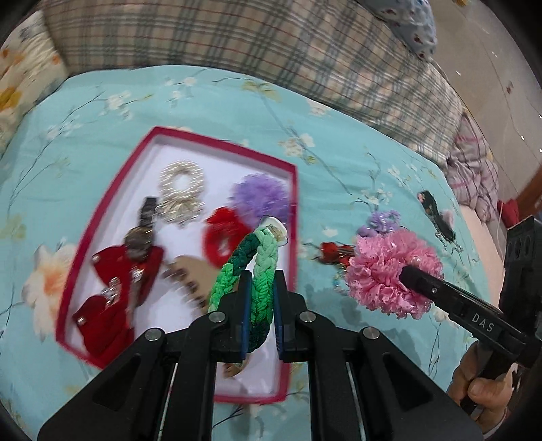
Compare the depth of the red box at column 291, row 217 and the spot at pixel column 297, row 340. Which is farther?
the red box at column 291, row 217
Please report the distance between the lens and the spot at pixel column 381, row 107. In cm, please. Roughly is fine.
44 cm
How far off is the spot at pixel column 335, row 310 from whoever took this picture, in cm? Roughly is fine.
22 cm
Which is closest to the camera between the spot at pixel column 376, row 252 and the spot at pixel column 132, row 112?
the spot at pixel column 376, row 252
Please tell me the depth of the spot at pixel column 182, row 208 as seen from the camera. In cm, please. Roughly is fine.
22 cm
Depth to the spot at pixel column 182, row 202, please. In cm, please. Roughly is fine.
22 cm
